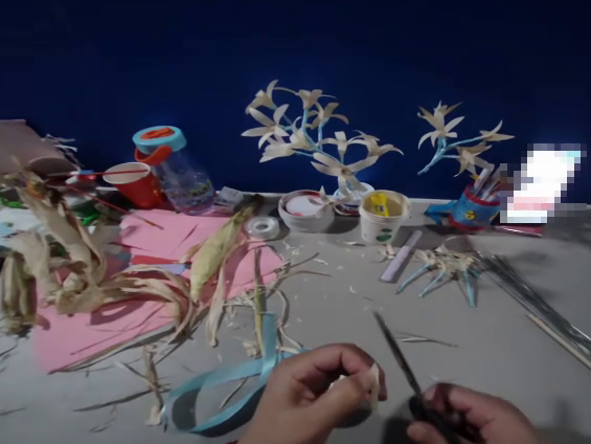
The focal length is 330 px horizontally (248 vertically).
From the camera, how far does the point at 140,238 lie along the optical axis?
0.55 meters

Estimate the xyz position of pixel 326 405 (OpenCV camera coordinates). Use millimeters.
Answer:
(21, 157, 205)

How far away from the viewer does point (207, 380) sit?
1.221 ft

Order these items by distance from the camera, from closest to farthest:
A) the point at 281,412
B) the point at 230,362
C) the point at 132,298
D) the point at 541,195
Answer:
the point at 281,412 → the point at 230,362 → the point at 132,298 → the point at 541,195

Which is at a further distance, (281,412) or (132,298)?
(132,298)

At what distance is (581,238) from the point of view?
484mm

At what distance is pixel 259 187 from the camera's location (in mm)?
624

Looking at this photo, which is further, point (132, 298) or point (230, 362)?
point (132, 298)

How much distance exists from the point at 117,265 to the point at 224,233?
0.17m

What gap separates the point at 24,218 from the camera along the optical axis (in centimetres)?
63.0

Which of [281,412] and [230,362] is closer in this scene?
[281,412]

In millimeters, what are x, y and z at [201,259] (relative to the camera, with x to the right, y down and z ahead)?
(-133, 73, 482)

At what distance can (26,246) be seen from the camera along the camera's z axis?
520mm

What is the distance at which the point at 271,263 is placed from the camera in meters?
0.49

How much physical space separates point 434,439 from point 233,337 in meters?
0.27

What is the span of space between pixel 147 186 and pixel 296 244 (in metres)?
0.29

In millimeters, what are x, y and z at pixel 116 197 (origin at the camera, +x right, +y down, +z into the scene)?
(-332, -58, 646)

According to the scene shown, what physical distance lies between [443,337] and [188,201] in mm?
467

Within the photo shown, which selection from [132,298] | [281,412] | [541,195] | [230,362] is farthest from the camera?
[541,195]

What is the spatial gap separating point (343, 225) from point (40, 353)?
461 mm

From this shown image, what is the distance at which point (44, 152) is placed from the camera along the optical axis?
573 mm

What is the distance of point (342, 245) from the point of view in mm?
514

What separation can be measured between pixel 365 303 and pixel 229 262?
21.5 cm
